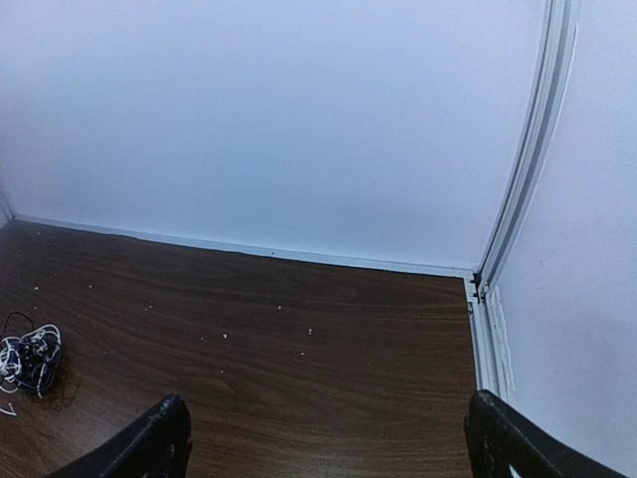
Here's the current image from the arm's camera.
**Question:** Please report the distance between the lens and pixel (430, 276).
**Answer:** approximately 50.5 cm

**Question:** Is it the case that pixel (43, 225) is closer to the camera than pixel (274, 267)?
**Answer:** no

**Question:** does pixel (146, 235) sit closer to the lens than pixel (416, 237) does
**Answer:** no

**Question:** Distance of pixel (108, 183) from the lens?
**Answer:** approximately 55.2 cm

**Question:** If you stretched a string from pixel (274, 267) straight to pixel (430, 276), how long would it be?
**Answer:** approximately 24.4 cm

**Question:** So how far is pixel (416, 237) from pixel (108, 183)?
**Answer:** approximately 56.4 cm

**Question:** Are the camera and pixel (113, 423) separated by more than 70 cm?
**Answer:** no

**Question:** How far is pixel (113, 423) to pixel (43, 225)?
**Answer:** approximately 59.0 cm

